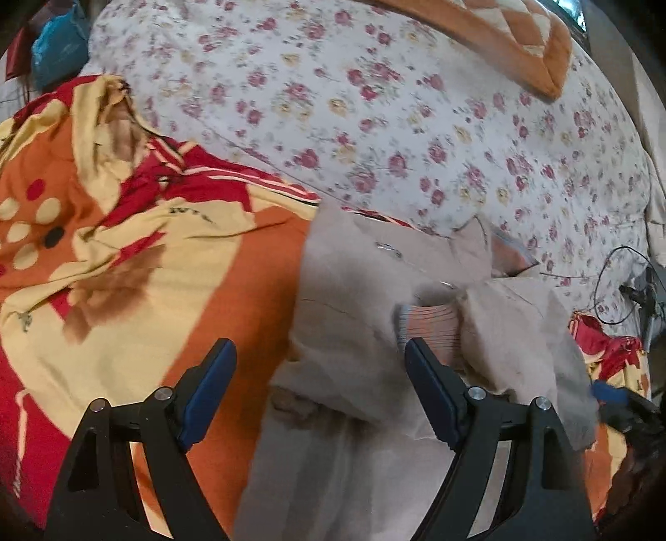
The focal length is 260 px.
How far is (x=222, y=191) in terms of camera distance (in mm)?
278

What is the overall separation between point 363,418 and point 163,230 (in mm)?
235

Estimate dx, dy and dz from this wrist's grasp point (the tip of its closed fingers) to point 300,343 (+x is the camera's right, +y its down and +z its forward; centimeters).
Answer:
(-1.3, 0.9, 2.5)

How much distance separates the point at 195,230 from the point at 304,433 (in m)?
0.193

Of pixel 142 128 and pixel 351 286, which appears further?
pixel 142 128

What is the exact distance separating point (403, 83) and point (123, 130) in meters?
0.399

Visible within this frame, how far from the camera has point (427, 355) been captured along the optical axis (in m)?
0.095

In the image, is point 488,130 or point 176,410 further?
point 488,130

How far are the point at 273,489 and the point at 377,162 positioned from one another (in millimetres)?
337

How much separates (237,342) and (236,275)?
6.2cm

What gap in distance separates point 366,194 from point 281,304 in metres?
0.191

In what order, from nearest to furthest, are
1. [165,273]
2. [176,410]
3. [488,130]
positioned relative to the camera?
1. [176,410]
2. [165,273]
3. [488,130]

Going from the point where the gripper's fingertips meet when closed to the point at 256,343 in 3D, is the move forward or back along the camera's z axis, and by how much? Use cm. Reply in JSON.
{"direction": "forward", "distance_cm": 4.6}

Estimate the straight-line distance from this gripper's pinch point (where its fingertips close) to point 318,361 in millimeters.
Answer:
22

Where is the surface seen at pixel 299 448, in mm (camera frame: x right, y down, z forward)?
(-12, 99, 120)

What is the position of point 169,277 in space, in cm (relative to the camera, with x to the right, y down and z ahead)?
(-12.2, 0.3, 18.0)

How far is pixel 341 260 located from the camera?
0.222 m

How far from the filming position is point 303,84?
269 millimetres

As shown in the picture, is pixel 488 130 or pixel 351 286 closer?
pixel 351 286

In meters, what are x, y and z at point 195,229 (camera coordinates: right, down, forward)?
(-0.118, -0.041, 0.218)

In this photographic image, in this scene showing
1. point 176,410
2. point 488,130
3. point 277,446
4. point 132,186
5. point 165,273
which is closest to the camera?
point 176,410

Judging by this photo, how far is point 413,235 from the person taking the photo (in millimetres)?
280

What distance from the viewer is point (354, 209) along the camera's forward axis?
0.326m

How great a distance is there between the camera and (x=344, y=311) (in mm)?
176

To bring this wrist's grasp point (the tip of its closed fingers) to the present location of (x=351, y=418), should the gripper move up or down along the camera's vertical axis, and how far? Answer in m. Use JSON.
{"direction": "down", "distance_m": 0.053}

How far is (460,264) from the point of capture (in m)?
0.281

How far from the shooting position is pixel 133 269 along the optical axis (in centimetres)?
16.9
